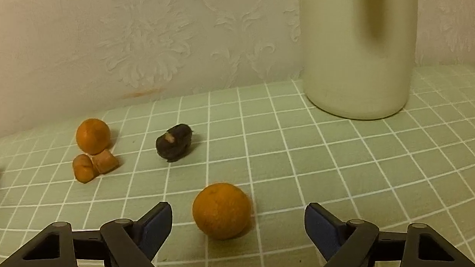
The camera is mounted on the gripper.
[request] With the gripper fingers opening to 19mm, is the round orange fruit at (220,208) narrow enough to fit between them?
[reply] nope
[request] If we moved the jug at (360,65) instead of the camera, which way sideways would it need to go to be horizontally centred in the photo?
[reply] left
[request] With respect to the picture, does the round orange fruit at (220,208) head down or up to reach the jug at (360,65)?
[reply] up
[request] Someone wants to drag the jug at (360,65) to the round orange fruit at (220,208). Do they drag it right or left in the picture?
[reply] left
